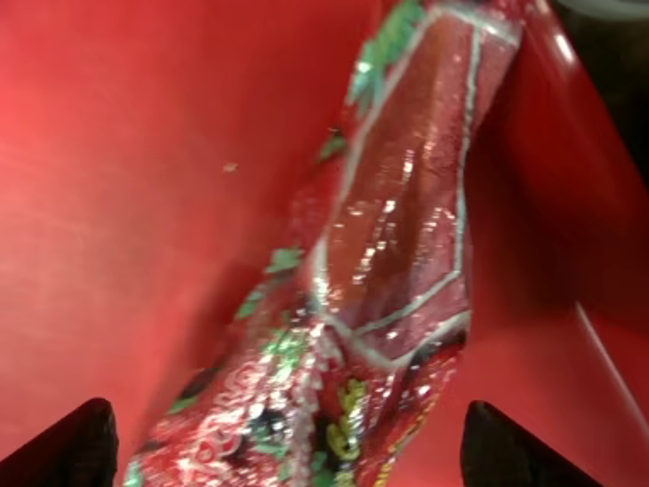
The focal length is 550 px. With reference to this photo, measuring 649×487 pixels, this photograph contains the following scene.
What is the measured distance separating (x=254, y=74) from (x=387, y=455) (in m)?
0.079

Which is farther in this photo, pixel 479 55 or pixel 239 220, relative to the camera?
pixel 239 220

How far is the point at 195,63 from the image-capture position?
10.7cm

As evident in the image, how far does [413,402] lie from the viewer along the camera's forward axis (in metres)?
0.107

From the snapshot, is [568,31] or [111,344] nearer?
[568,31]

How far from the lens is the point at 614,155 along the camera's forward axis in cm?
9.5

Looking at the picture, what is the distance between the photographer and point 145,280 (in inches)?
4.65

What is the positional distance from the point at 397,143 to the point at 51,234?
77mm

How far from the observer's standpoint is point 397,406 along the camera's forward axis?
106 mm

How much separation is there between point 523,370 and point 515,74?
0.199 feet

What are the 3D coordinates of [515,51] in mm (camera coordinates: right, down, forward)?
(31, -32, 92)

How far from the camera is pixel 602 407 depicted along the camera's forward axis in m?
0.119

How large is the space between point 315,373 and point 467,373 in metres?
0.036

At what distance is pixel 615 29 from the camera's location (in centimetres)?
9.7

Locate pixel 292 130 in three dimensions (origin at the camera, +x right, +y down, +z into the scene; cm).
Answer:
(-0.7, -2.3, 10.9)

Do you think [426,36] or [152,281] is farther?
[152,281]

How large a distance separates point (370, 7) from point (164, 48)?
4.1cm

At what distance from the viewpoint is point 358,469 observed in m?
0.109

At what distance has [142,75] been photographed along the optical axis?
0.108 m

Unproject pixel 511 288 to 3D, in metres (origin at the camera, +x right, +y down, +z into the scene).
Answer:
(0.038, 0.009, 0.115)

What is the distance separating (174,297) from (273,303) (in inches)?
1.12
